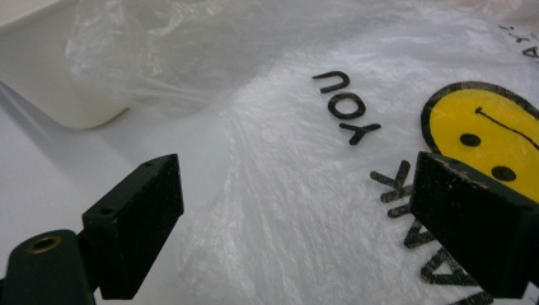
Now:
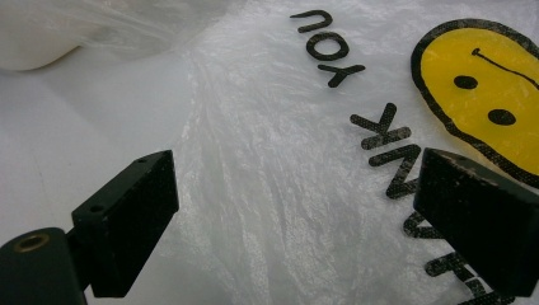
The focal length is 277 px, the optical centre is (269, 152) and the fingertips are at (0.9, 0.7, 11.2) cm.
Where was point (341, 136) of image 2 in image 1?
[363, 191]
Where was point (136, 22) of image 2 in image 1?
[178, 87]
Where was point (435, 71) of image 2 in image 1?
[443, 129]
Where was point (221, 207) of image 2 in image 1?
[263, 255]
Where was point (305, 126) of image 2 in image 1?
[331, 181]
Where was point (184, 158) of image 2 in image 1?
[228, 209]
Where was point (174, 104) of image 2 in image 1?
[216, 159]
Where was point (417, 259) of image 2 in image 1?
[434, 303]
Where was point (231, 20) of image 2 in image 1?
[261, 81]
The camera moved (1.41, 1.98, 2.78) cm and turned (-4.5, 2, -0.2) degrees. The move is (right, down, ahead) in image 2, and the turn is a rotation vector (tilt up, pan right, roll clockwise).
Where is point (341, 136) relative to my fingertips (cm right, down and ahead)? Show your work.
Same point in image 1: (363, 191)
Lens distortion: small
Without the rotation = (363, 191) rotated by (4.5, -2, 0.2) degrees = (352, 169)
Parallax in y = 169 - 136 = 33 px
Pixels from centre = 169 - 152 = 17 px
Depth = (focal length · move down - pixels from centre · move ahead) / parallax = (277 · 1.98 - 17 · 2.78) / 33 = (548.46 - 47.26) / 33 = 501.2 / 33 = 15.2 cm
Right of the camera = (x - centre x) · depth / focal length = (341 - 269) · 15.2 / 277 = 4.0 cm
Down from the camera = (y - centre y) · depth / focal length = (136 - 152) · 15.2 / 277 = -0.9 cm
From the fingertips = (right, down, depth) - fingertips = (4.0, -0.9, 15.2) - (0.9, 0.7, 11.2) = (3.1, -1.6, 4.0) cm
Would closing now pinch that exact spot? no
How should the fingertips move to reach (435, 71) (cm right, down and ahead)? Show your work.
Same point in image 1: (443, 129)
Lens distortion: small
Without the rotation = (443, 129) rotated by (4.5, -2, 0.2) degrees = (431, 108)
Parallax in y = 108 - 71 = 37 px
Pixels from centre = 108 - 152 = -44 px
Depth = (focal length · move down - pixels from centre · move ahead) / parallax = (277 · 1.98 - (-44) · 2.78) / 37 = (548.46 - (-122.32)) / 37 = 670.78 / 37 = 18.1 cm
Right of the camera ≈ 11.0 cm
Down from the camera ≈ -5.3 cm
From the fingertips = (right, down, depth) - fingertips = (11.0, -5.3, 18.1) - (0.9, 0.7, 11.2) = (10.1, -6.0, 6.9) cm
Would closing now pinch that exact spot? no
